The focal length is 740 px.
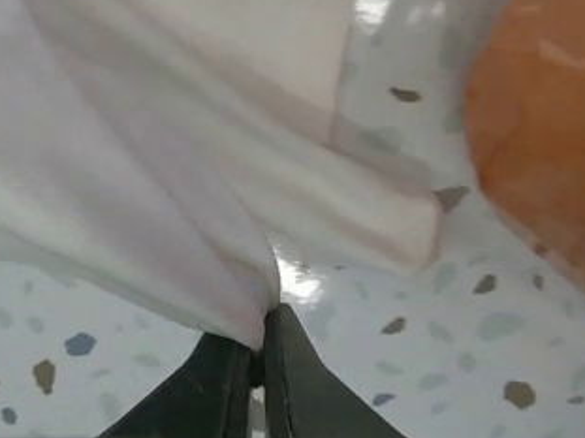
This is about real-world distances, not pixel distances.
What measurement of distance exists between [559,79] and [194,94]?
0.546 feet

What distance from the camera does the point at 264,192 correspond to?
13.08 inches

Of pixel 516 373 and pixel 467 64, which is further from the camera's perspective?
pixel 516 373

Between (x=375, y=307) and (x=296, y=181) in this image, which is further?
(x=375, y=307)

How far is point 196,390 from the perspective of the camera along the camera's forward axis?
0.097 metres

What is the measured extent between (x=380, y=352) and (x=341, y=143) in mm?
109

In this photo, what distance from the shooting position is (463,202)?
355 millimetres

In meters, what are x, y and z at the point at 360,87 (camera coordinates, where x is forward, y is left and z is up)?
(0.338, -0.030, 0.060)

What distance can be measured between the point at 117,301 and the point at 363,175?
0.445 ft

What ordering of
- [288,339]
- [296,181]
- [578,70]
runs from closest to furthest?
[288,339], [578,70], [296,181]

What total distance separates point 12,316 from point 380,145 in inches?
7.80

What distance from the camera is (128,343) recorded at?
36.8cm

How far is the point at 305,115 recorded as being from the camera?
1.115 ft

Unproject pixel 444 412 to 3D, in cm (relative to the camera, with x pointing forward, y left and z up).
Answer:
(38.8, -7.9, -10.1)

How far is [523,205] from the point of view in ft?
0.831

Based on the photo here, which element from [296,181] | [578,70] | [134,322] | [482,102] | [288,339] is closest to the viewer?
[288,339]

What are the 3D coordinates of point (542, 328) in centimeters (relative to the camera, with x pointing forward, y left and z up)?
(37.7, -12.6, -5.5)

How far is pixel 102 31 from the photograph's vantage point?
1.060 feet

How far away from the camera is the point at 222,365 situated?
0.107 m

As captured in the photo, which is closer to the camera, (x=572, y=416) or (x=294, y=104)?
(x=294, y=104)

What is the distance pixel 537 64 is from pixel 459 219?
0.130 meters

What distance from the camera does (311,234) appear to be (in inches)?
13.28

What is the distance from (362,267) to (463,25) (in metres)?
0.121
